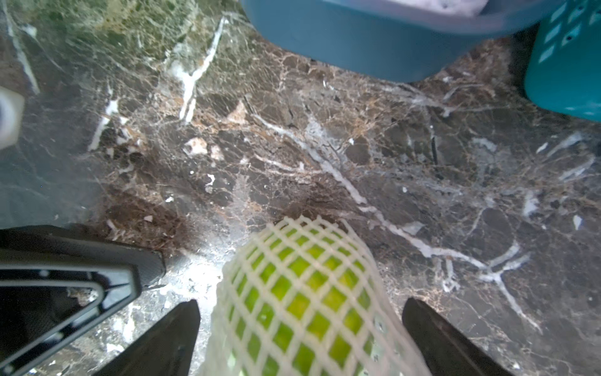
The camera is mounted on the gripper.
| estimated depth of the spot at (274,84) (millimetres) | 143 |
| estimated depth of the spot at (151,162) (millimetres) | 149 |
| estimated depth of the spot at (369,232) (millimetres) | 142 |
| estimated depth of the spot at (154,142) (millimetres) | 149 |
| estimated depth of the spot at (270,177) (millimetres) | 145 |
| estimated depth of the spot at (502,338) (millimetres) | 140 |
